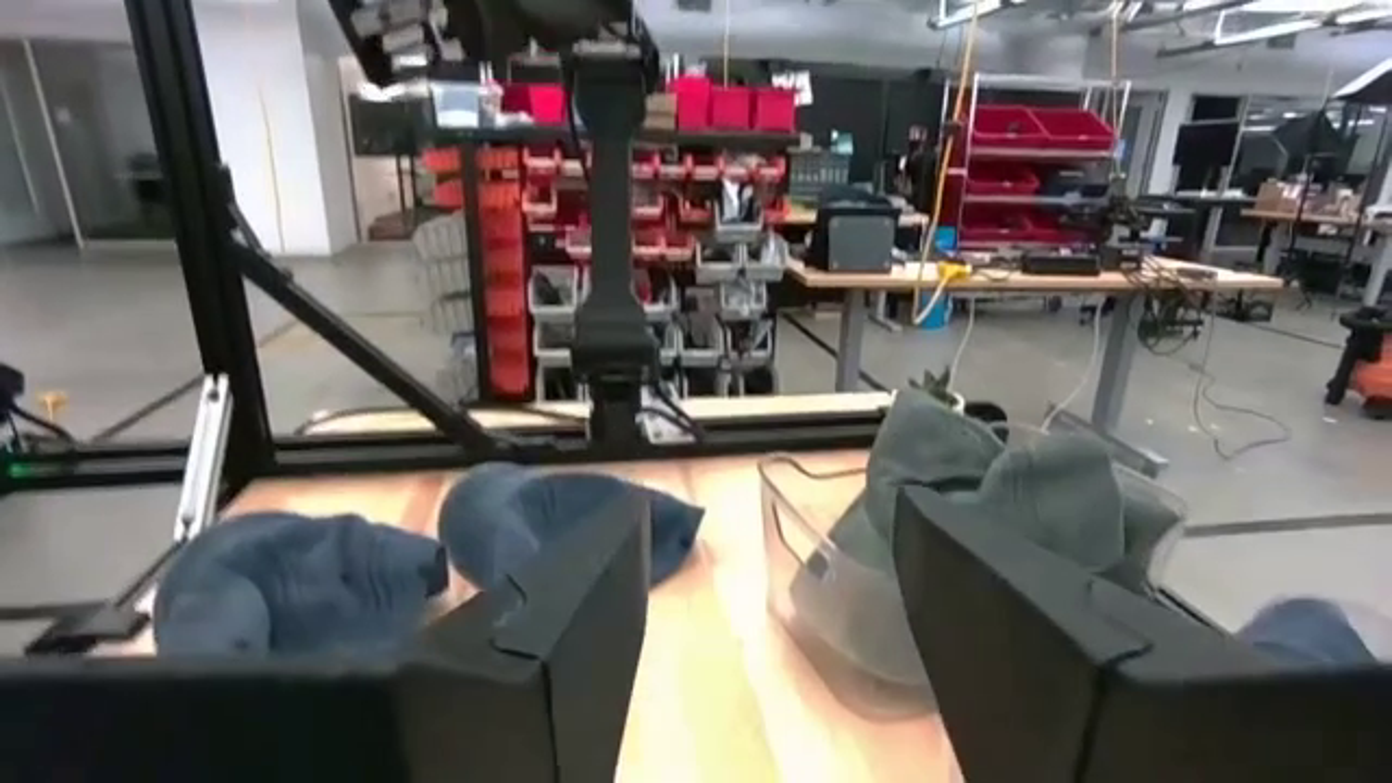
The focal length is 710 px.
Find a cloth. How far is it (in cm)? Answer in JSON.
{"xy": [292, 583], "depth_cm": 46.4}
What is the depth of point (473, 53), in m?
0.334
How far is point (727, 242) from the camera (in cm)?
228.3
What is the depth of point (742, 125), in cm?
221.7
